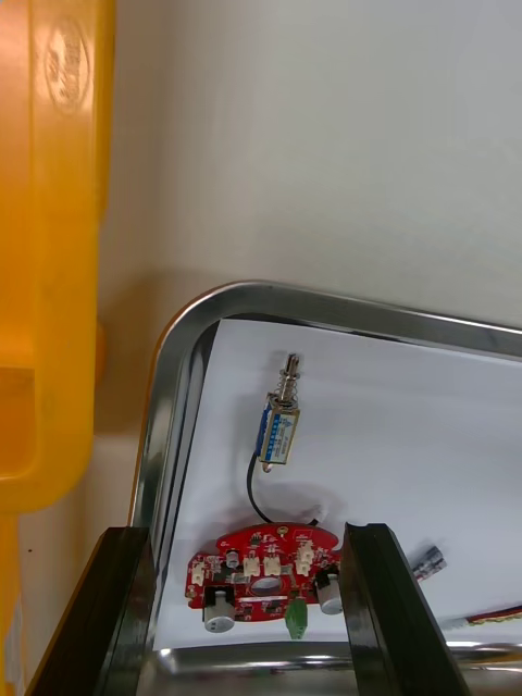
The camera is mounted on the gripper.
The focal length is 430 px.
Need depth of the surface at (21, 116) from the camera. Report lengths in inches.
Approximately 6.0 inches.
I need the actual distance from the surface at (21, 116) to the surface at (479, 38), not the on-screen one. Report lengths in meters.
0.180 meters
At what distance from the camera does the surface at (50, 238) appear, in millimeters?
I'd estimate 108 millimeters.
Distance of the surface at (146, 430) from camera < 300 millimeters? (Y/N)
Y
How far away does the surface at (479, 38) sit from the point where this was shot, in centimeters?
About 17.0 centimeters from the camera.
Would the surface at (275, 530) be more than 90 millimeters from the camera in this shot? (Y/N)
Y
